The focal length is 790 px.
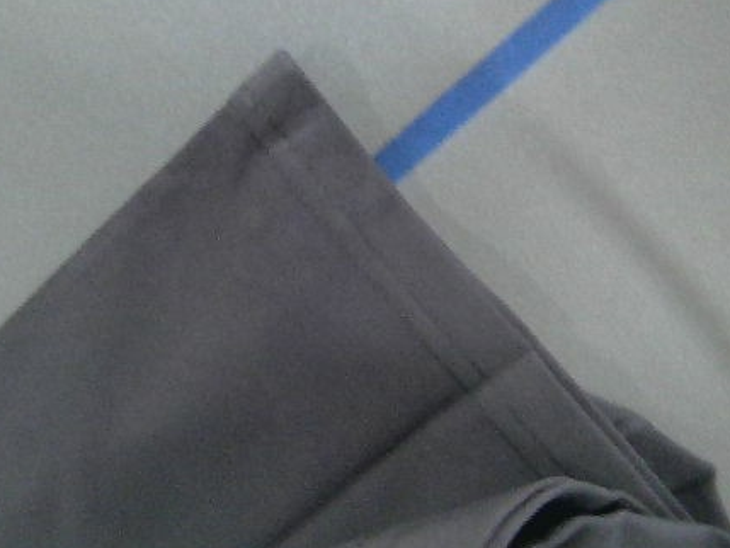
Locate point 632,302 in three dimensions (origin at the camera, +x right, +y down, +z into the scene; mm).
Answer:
(70, 7, 213)

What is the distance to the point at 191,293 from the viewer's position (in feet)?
0.73

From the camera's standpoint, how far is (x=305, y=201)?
0.22m

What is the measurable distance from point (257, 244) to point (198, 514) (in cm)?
8.0

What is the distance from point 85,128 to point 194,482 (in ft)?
0.35

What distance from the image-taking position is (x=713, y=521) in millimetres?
211

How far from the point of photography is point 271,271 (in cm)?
21.9

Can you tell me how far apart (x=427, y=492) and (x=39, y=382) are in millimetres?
119

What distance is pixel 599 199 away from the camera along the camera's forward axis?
213mm

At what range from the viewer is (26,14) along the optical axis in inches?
8.92

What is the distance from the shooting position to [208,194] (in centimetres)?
22.2

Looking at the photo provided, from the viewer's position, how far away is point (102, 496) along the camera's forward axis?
226mm

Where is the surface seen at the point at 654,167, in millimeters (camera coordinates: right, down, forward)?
(75, -28, 211)

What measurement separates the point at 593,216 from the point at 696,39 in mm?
51

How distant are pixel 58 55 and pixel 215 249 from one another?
7.4 centimetres

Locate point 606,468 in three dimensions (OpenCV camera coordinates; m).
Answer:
(0.062, 0.050, 0.207)

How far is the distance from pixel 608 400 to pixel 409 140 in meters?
0.09

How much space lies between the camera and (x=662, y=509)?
8.08 inches
